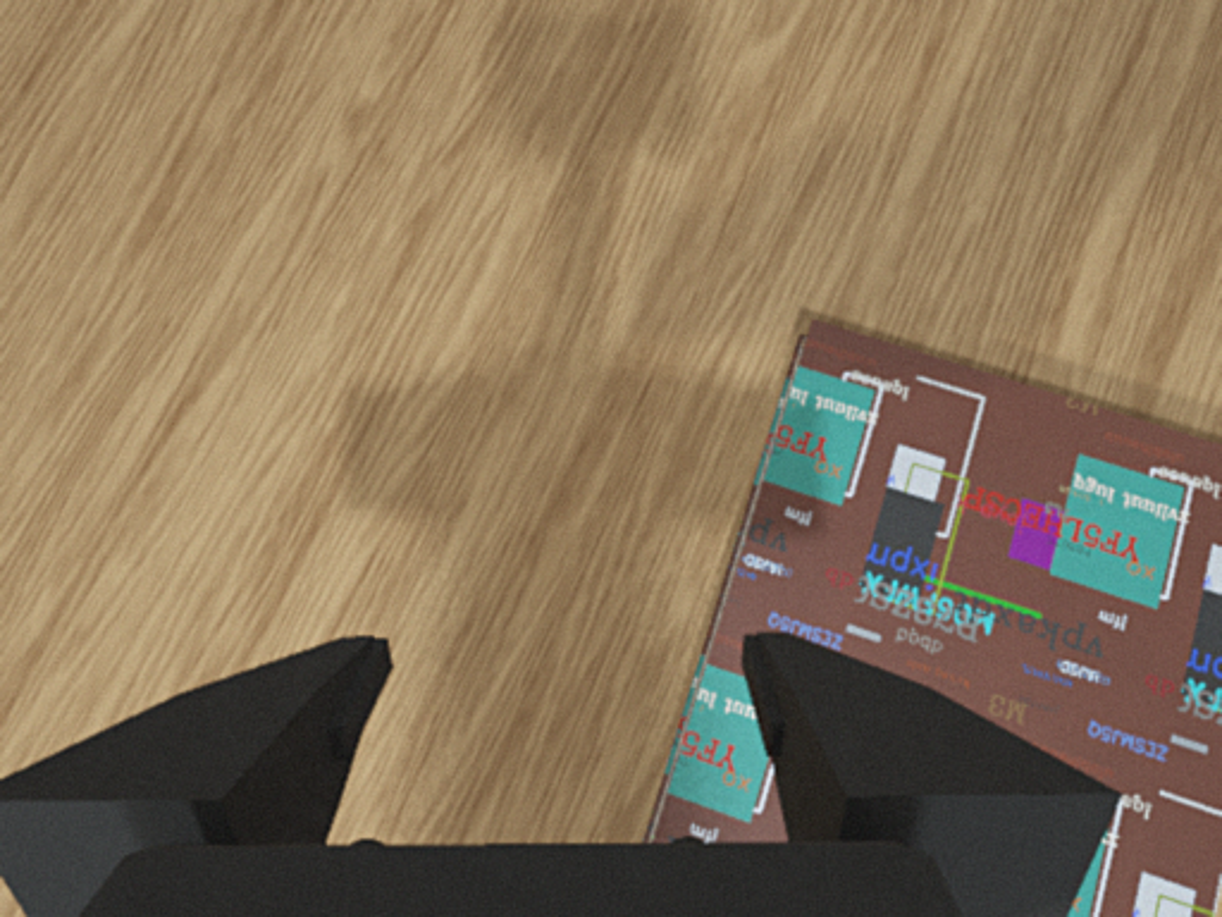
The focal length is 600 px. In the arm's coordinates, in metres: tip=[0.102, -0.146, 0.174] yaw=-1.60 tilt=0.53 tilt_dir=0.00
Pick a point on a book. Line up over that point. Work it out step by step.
Book: pixel (982, 598)
Spot straight below the gripper: (592, 600)
Gap right in the picture ~ 0.119 m
Gap up in the picture ~ 0.001 m
Picture right, in the arm's axes = (cos(yaw), sin(yaw)) = (cos(-1.60), sin(-1.60)) = (-0.029, -1.000)
Picture up, in the arm's axes = (-sin(yaw), cos(yaw)) = (1.000, -0.029)
Move = gap right * picture right + gap up * picture up = 0.119 * (-0.029, -1.000) + 0.001 * (1.000, -0.029) = (-0.002, -0.119) m
Goal = tip + move = (0.102, -0.146) + (-0.002, -0.119) = (0.100, -0.265) m
Length of the move = sqrt((-0.002)**2 + (-0.119)**2) = 0.119 m
Already lined up (within 0.02 m)? 0.119 >= 0.02, so no
